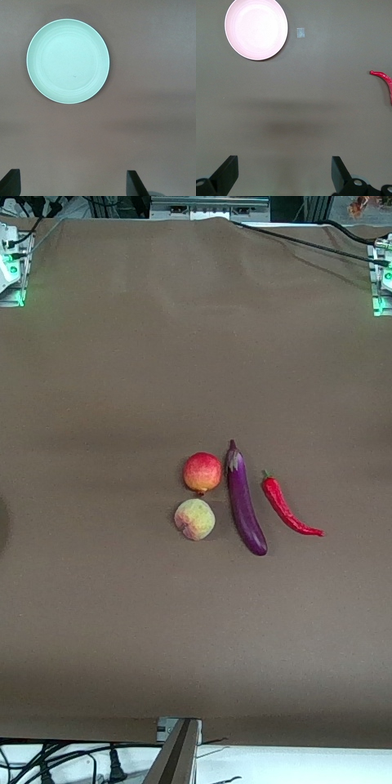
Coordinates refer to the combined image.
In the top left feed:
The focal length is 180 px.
[INFO] the green plate at [67, 61] forward offset from the fingertips along the approach axis: 36.5 centimetres
[INFO] jaw alignment to the green plate at [67, 61]: 4.0 centimetres to the left and 15.1 centimetres up
